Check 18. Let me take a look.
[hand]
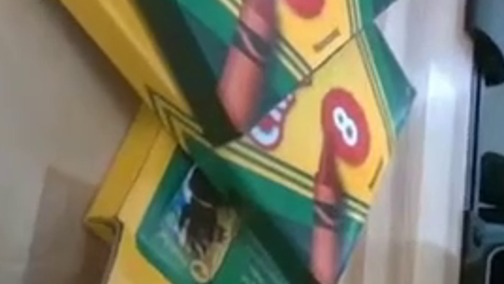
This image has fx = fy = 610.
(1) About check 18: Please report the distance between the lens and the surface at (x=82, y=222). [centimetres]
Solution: 10.1 cm
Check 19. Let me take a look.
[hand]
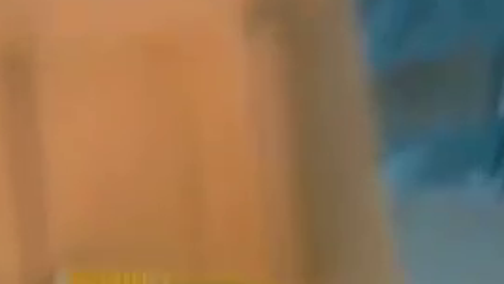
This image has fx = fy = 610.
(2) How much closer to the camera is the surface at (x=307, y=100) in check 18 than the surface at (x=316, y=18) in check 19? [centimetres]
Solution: 19.3 cm
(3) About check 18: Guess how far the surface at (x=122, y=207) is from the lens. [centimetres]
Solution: 10.2 cm
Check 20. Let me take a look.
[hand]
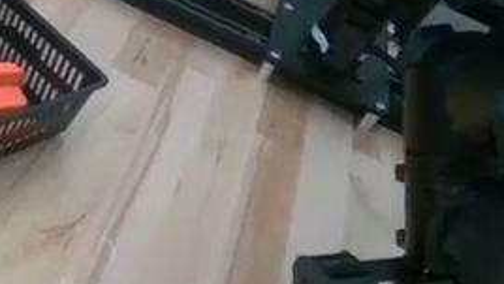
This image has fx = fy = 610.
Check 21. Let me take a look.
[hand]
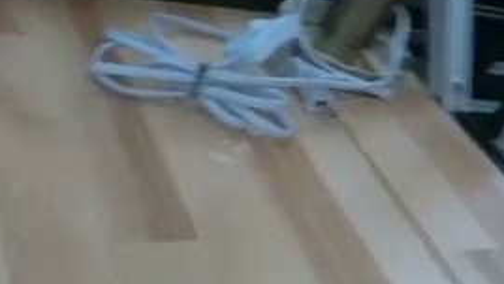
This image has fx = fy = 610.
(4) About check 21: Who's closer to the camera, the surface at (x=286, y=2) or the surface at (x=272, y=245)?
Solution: the surface at (x=272, y=245)
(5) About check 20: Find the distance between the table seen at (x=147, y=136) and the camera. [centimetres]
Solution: 46.3 cm
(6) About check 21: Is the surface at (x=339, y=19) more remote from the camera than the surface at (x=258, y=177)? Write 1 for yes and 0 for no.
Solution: 1
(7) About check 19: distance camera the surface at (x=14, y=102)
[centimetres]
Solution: 24.1 cm
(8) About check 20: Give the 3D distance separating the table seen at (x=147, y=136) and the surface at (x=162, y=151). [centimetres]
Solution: 1.7 cm
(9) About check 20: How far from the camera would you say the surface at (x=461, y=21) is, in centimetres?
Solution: 40.6 cm
